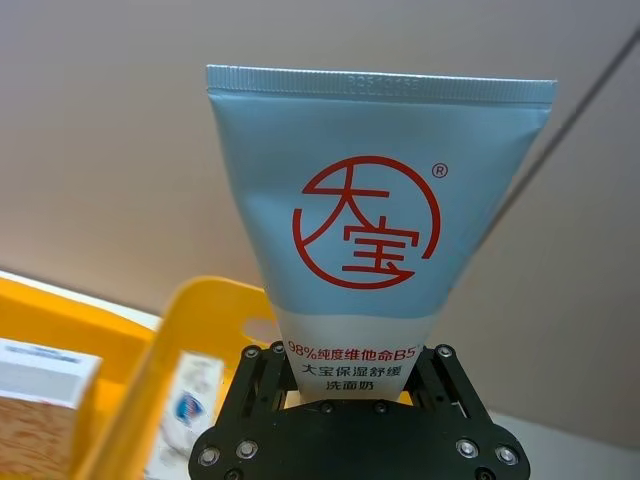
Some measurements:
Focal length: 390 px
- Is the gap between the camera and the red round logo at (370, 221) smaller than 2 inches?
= No
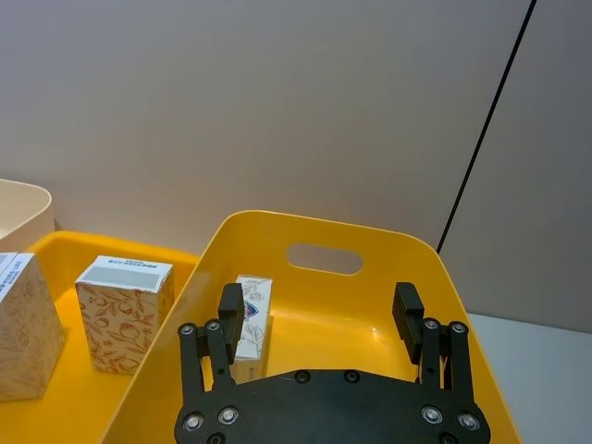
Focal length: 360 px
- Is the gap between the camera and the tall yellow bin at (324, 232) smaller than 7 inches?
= No
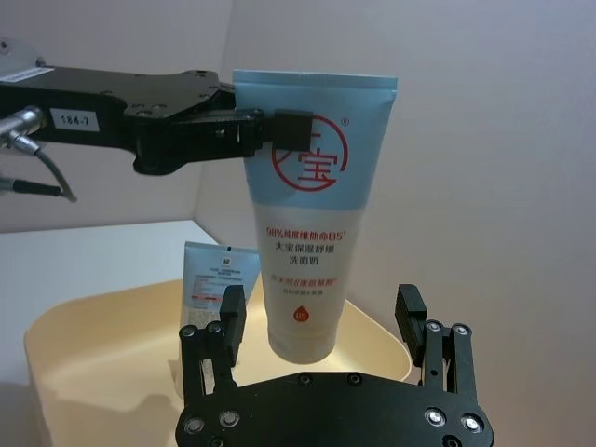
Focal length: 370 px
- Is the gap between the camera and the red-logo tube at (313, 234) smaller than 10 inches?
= Yes
